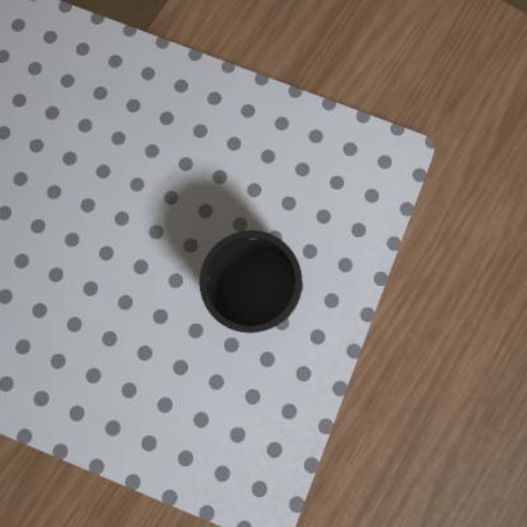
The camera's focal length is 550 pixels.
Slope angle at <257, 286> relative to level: 0 degrees
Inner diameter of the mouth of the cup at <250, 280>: 2 inches
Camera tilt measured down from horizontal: 82 degrees
